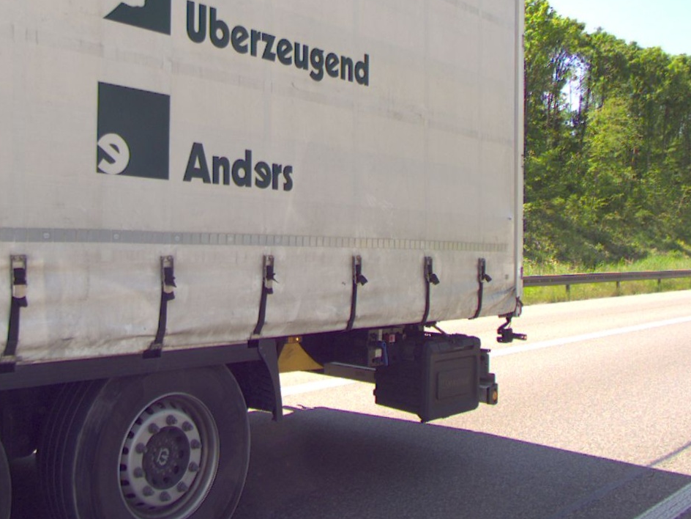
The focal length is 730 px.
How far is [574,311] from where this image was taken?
60.1 ft

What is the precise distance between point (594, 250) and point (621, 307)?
41172 millimetres

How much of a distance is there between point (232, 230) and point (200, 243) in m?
0.17

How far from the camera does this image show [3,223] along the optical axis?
2.44 m

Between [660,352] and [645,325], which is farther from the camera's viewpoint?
[645,325]

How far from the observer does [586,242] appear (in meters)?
66.9

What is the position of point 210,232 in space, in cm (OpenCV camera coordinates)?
(-66, -13, 349)

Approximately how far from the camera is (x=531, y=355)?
10870 mm

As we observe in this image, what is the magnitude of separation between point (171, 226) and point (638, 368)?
8.22m

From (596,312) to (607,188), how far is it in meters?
71.8

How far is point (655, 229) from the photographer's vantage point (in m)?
81.5

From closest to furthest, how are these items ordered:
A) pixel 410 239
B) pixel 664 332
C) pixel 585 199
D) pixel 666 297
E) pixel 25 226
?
pixel 25 226
pixel 410 239
pixel 664 332
pixel 666 297
pixel 585 199

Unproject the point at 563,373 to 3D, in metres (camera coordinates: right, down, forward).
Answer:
(2.50, 1.29, 9.32)

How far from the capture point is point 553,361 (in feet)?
33.4

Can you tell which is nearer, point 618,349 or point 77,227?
point 77,227

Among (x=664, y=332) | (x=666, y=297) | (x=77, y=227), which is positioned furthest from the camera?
(x=666, y=297)

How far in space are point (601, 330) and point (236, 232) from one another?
12.1 metres

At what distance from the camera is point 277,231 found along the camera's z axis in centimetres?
361

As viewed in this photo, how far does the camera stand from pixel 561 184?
83.4m

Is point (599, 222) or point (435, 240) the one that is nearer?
point (435, 240)

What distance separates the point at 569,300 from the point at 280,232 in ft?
63.8

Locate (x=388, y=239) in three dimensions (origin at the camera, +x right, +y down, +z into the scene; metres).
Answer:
(0.23, -0.12, 4.33)

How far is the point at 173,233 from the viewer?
301 centimetres
